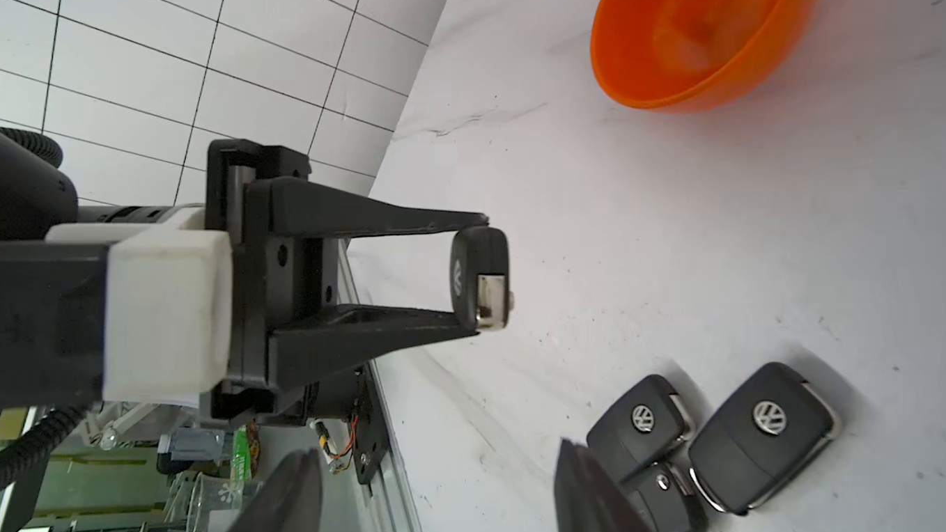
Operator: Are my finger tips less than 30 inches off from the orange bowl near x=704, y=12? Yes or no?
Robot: yes
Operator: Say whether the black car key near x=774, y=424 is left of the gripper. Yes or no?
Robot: no
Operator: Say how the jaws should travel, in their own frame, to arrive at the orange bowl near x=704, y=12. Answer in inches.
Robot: 6.1 inches right, then 2.4 inches up, then 9.0 inches forward
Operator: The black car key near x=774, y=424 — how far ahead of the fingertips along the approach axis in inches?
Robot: about 3.1 inches
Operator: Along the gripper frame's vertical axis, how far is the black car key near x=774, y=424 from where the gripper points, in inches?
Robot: 3.1 inches down
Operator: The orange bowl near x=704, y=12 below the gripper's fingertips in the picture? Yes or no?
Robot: no
